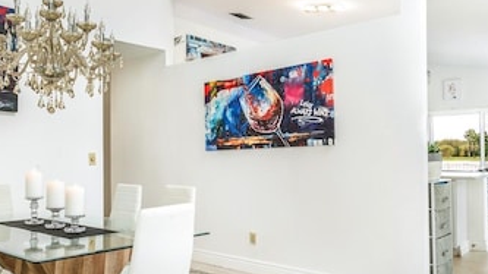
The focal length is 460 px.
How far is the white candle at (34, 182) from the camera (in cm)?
270.9
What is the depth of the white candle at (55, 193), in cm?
263.7
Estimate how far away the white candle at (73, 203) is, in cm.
261.1
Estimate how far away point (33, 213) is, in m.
2.838
